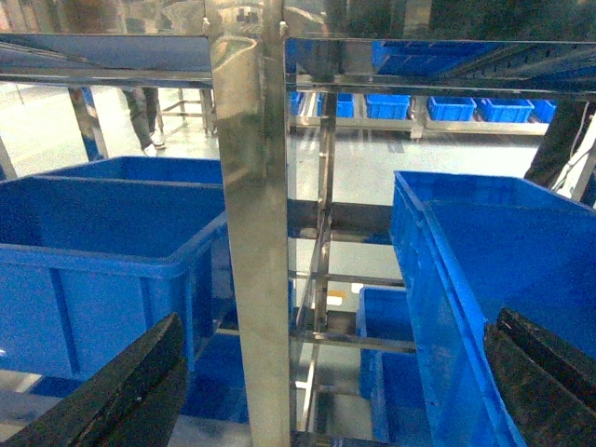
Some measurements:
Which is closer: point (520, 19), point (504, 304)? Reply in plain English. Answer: For point (520, 19) versus point (504, 304), closer to the camera is point (520, 19).
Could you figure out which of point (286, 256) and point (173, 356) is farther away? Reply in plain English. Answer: Of the two, point (286, 256) and point (173, 356), the farther is point (286, 256).
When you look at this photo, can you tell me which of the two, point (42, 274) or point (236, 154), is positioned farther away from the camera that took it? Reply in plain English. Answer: Looking at point (42, 274) and point (236, 154), the one further back is point (42, 274).
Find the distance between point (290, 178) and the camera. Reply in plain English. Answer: The range from the camera to point (290, 178) is 22.1 cm.
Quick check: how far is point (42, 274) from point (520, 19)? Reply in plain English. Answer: The distance of point (42, 274) from point (520, 19) is about 44.4 cm.
